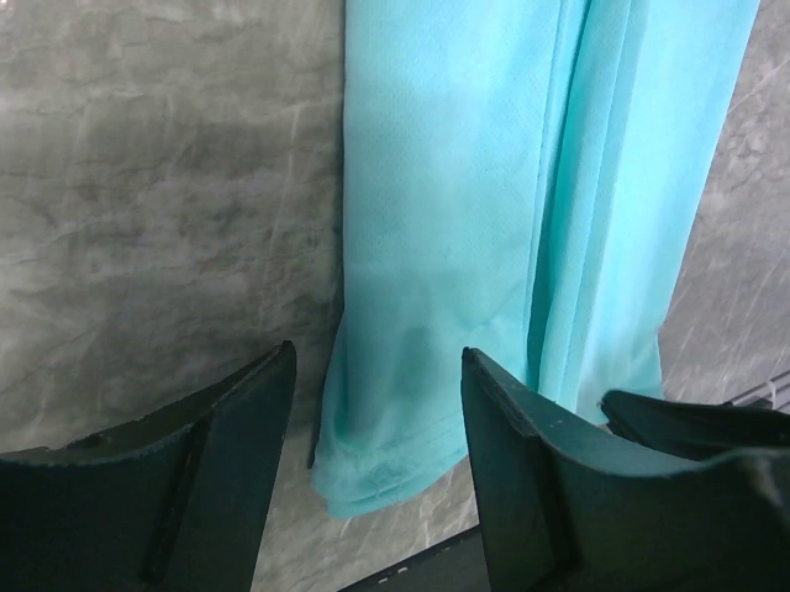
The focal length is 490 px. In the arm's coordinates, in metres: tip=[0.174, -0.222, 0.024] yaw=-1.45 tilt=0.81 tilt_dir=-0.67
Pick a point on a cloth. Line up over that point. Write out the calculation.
Cloth: at (531, 141)
Spot straight below the gripper: (354, 343)
Offset right in the picture: about 0.071 m
Offset up in the picture: about 0.062 m
Picture right, in the arm's axes = (cos(yaw), sin(yaw)) = (cos(-1.45), sin(-1.45)) = (0.121, -0.993)
Picture up, in the arm's axes = (-sin(yaw), cos(yaw)) = (0.993, 0.121)
Move = offset right * picture right + offset up * picture up = 0.071 * (0.121, -0.993) + 0.062 * (0.993, 0.121) = (0.070, -0.063) m
Goal = tip + move = (0.174, -0.222) + (0.070, -0.063) = (0.244, -0.285) m
Length of the move = sqrt(0.070^2 + (-0.063)^2) = 0.094 m
Lined up before moving (within 0.02 m)? 0.094 >= 0.02, so no
